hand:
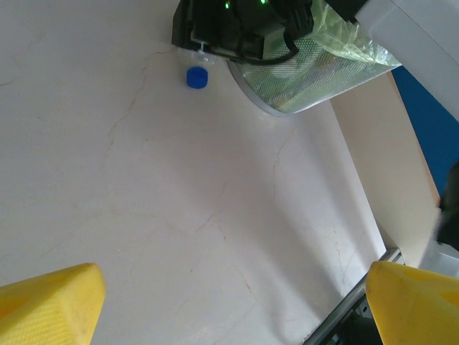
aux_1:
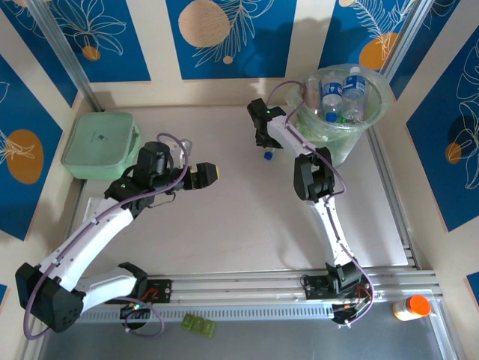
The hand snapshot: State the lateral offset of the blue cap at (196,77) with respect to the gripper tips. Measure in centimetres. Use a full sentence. The lateral move that lines the hand up with the blue cap at (196,77) is 5.3 cm left.
